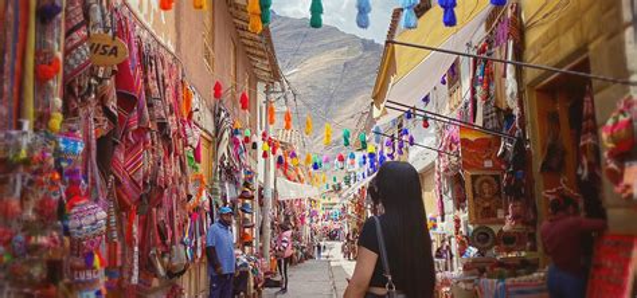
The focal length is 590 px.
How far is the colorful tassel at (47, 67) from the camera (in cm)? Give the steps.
Endpoints: (36, 75), (61, 61)
Physical size ≈ 16.9 cm
Size in pixels = √((61 − 36)² + (75 − 61)²) = 29 px
Depth = focal length × physical size / size in pixels = 590 × 16.9 / 29 = 343.8 cm
